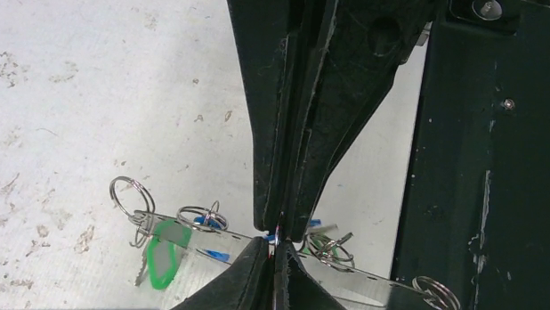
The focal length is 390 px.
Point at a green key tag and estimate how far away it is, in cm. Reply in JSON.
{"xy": [170, 257], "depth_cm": 28.1}
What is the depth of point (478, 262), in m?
0.295
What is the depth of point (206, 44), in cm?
34.7
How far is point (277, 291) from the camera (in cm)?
9.3
